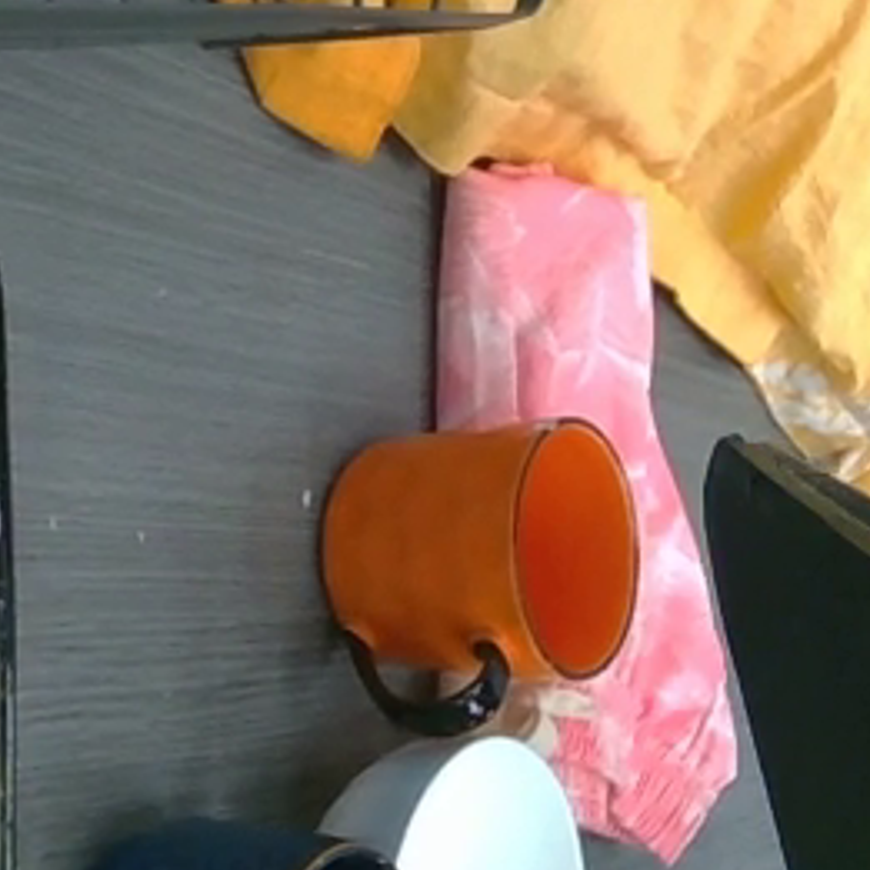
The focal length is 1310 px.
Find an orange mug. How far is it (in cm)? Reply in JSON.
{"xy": [481, 558], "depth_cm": 43.1}
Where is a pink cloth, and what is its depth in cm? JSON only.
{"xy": [541, 318], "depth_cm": 54.5}
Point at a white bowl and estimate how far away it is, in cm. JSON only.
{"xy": [475, 825], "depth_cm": 42.5}
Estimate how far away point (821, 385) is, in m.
0.81
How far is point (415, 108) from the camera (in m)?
0.51
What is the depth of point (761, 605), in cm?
12.9
